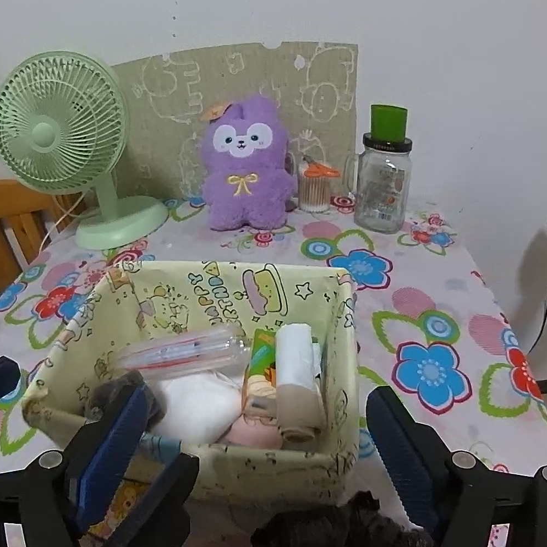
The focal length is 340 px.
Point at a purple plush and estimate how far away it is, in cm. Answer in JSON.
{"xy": [245, 167], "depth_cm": 46.7}
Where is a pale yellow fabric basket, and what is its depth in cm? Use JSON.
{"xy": [83, 332], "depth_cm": 22.9}
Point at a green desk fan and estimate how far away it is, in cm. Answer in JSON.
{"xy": [61, 128], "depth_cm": 33.8}
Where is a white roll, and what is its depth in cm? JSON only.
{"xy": [295, 354], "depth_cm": 23.2}
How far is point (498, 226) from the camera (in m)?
0.575
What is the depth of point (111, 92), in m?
0.340
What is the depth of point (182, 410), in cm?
23.7
